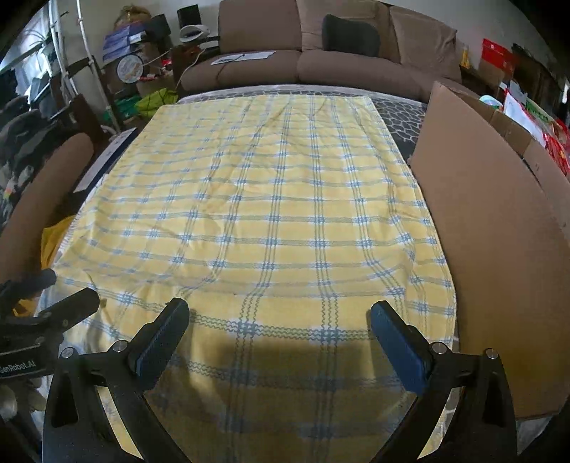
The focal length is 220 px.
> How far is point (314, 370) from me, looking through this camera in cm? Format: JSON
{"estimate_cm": 10.2}
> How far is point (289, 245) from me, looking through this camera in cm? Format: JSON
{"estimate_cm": 21.1}
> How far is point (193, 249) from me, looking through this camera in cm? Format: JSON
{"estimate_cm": 21.4}
